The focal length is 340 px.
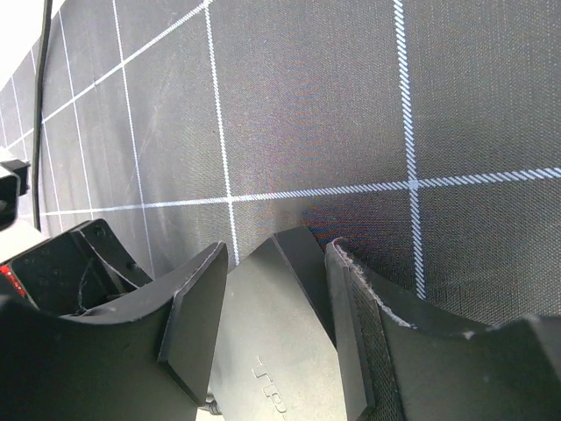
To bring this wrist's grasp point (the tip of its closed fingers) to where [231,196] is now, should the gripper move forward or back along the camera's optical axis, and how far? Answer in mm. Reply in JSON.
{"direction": "forward", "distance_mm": 44}

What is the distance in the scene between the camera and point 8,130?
0.507m

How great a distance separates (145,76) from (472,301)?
233 mm

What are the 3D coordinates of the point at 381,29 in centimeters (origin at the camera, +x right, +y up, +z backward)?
(3.7, 6.6, -12.5)

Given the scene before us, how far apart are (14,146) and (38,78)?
0.183 m

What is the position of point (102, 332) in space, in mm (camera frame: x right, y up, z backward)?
(-25, -17, -48)

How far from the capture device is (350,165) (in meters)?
0.142

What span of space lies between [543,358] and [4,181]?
24.2 centimetres

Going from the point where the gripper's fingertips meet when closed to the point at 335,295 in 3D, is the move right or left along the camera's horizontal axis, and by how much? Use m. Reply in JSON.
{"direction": "right", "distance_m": 0.023}

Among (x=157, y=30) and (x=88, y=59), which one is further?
(x=88, y=59)

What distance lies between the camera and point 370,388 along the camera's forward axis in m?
0.080

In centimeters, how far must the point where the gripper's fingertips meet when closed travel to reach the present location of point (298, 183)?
3.4

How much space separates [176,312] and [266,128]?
111 millimetres

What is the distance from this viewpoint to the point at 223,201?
0.654ft

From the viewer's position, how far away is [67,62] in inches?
12.70

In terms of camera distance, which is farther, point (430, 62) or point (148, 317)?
point (430, 62)

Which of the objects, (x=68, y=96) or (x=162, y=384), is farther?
(x=68, y=96)

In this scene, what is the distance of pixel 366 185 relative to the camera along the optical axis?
0.138 m

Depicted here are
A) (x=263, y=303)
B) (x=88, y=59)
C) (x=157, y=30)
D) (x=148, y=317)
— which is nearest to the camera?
(x=148, y=317)

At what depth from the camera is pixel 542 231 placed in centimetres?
10.2

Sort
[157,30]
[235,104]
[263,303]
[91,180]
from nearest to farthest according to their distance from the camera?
[263,303] < [235,104] < [157,30] < [91,180]

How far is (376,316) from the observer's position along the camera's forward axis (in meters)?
0.076

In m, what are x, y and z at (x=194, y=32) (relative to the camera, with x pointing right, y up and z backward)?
(-0.050, 0.101, -0.194)

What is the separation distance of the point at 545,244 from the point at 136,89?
9.98 inches

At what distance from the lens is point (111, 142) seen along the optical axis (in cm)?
28.5

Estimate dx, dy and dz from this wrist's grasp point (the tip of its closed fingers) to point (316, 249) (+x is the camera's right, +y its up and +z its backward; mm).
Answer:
(18, 1, -3)

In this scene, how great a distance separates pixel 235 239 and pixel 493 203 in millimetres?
130
